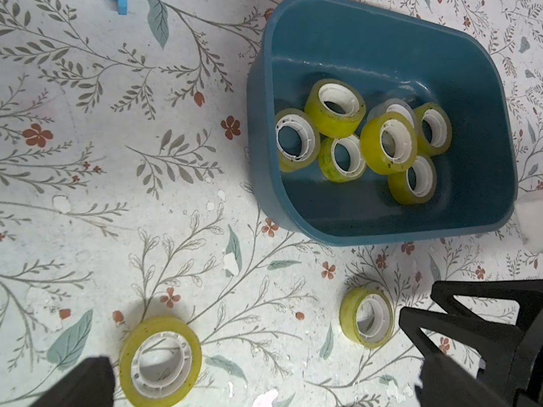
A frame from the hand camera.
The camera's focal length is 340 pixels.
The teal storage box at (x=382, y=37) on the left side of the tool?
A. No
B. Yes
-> A
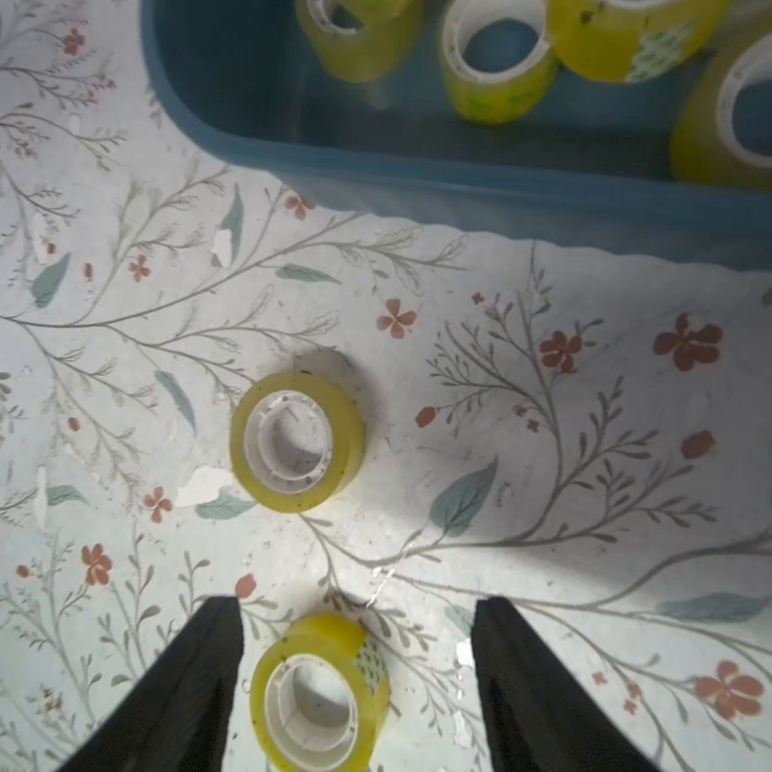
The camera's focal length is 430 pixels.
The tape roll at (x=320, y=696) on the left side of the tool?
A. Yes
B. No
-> A
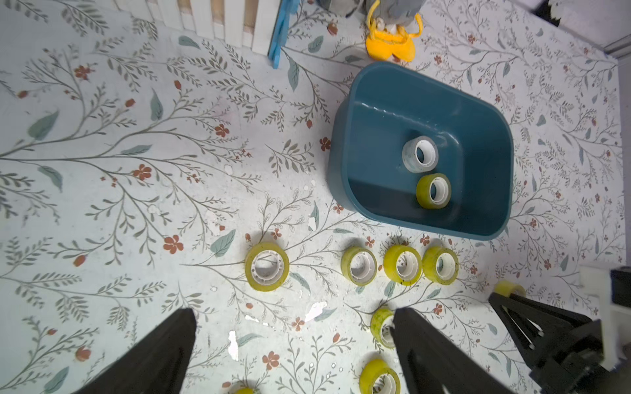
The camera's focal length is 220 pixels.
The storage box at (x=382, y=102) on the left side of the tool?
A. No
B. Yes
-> A
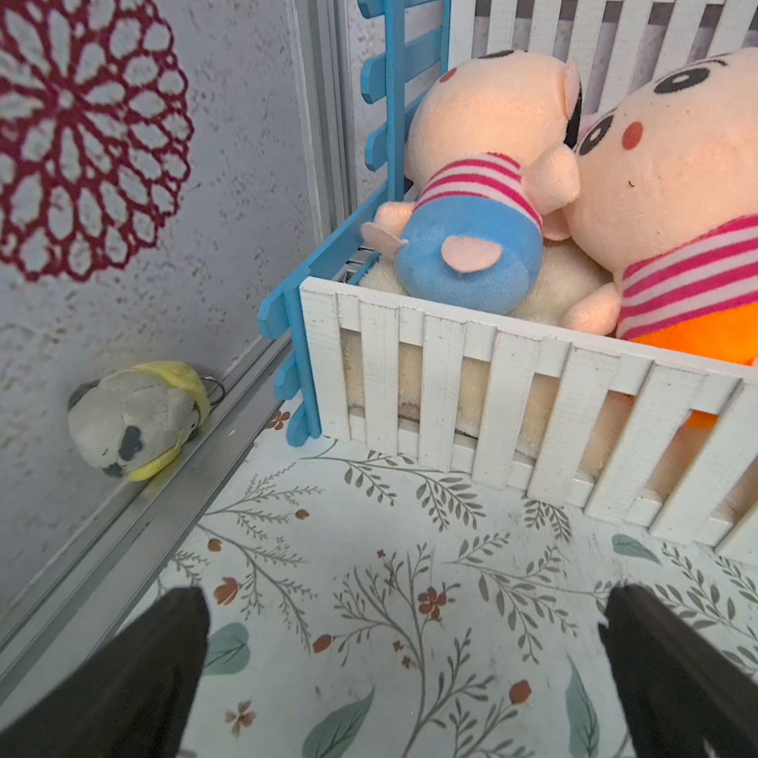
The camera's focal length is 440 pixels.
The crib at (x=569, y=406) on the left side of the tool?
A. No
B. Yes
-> A
